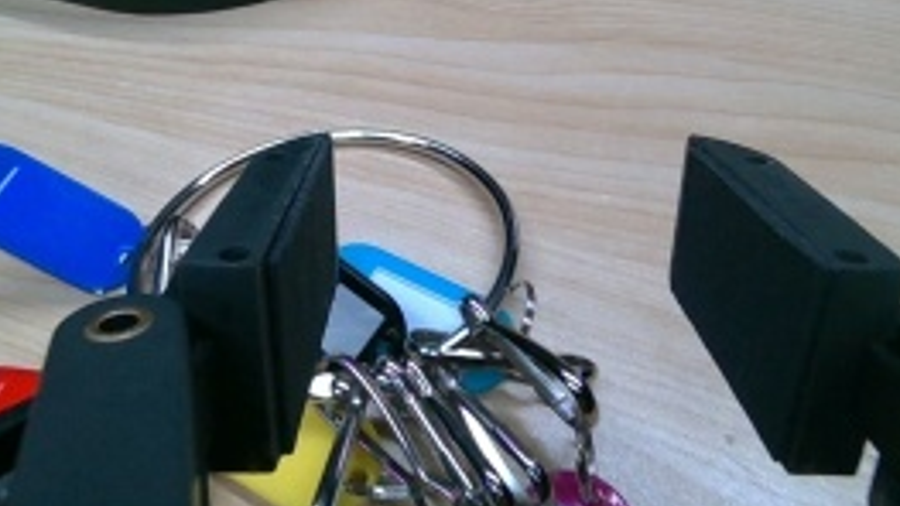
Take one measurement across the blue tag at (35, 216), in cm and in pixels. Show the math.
Physical size ≈ 2.0 cm
Edges: (17, 253), (58, 171)
Size in the image = √((58 − 17)² + (253 − 171)²) = 92 px
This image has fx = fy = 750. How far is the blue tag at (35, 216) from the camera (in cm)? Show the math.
Distance = focal length × physical size / size in the image = 750 × 2.0 / 92 = 16.3 cm
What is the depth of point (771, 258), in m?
0.081
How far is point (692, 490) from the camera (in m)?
0.137
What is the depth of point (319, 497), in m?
0.118
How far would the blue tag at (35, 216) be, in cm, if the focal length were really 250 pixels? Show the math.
Distance = focal length × physical size / size in the image = 250 × 2.0 / 92 = 5.4 cm
